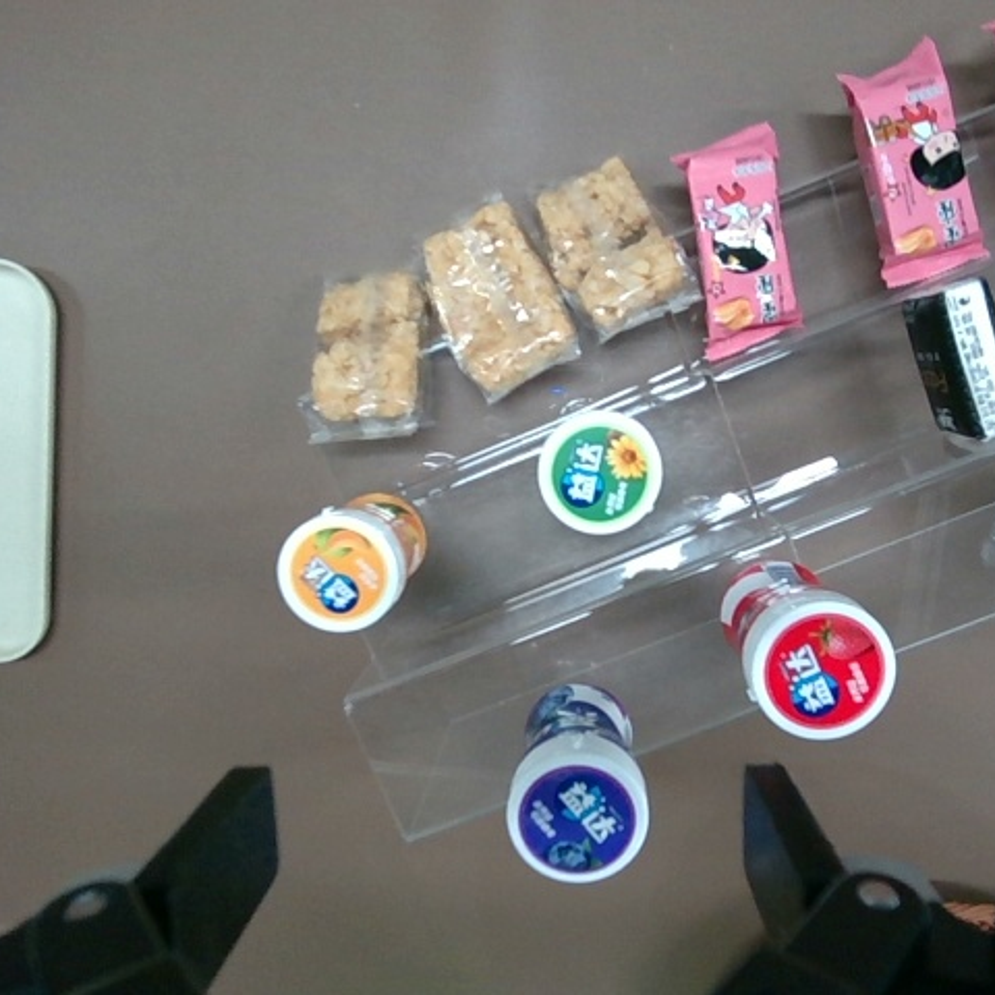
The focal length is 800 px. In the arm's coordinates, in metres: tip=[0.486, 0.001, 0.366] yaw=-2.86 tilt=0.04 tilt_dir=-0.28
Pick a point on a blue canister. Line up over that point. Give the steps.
Blue canister: pixel (579, 799)
Going straight down, the gripper lands at: (575, 518)
Error right in the image ≈ 0.007 m
Error up in the image ≈ -0.077 m
Image right, in the arm's axes = (cos(yaw), sin(yaw)) = (cos(-2.86), sin(-2.86)) = (-0.961, -0.278)
Image up, in the arm's axes = (-sin(yaw), cos(yaw)) = (0.278, -0.961)
Move = error right · image right + error up · image up = 0.007 · (-0.961, -0.278) + (-0.077) · (0.278, -0.961) = (-0.028, 0.072) m
Target = tip + move = (0.486, 0.001) + (-0.028, 0.072) = (0.458, 0.073) m
Distance to move = √((-0.028)² + 0.072²) = 0.077 m
Lined up before the move (within 0.02 m)? 0.077 ≥ 0.02, so no
